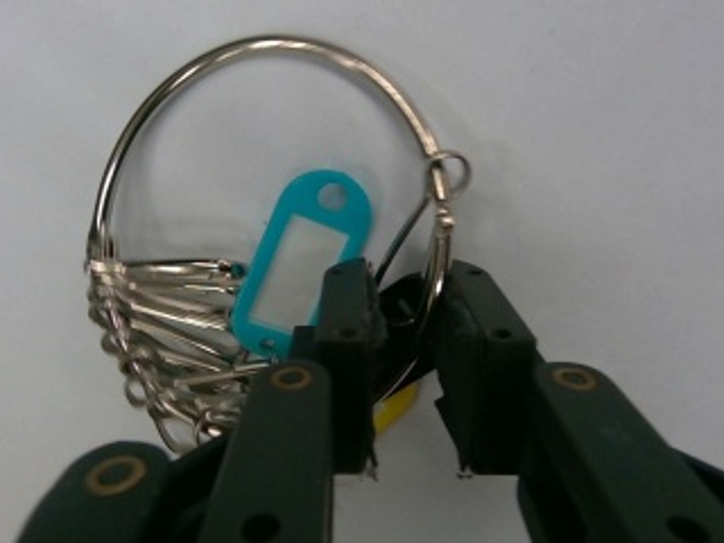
Which one's nearer, the spot at <575, 218> or the spot at <331, 326>? -> Closer: the spot at <331, 326>
Could you estimate how much farther the spot at <59, 444> is from the camera than the spot at <295, 211>? Answer in cm. -> 3.8 centimeters, approximately.
depth from camera for the blue tag at pixel <299, 259>
Answer in cm. -> That's 11.4 centimeters.
